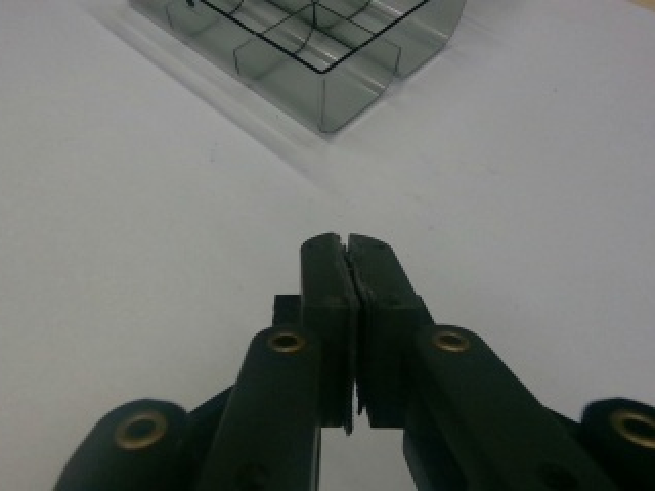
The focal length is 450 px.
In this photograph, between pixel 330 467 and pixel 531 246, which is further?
pixel 531 246

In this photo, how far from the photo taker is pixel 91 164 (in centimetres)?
21.7

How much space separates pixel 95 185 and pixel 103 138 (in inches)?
1.25

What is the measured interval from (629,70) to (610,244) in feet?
0.430

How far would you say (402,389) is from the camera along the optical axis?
78 mm

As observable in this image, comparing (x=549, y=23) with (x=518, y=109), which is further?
(x=549, y=23)

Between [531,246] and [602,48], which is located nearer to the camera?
[531,246]

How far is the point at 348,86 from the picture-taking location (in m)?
0.211

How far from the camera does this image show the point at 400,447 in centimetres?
15.4

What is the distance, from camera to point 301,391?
2.40 inches

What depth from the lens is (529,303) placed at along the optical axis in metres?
0.185

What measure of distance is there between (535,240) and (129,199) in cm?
18.7

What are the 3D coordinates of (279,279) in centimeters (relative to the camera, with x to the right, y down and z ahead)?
(-2.0, 1.4, 18.7)

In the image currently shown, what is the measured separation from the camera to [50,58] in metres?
0.259

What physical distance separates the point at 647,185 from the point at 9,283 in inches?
11.63

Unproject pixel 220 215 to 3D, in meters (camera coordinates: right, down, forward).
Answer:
(-0.050, -0.014, 0.203)

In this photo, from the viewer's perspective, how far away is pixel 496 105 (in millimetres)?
248

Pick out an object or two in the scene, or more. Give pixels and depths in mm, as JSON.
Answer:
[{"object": "box", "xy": [322, 50], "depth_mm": 261}]
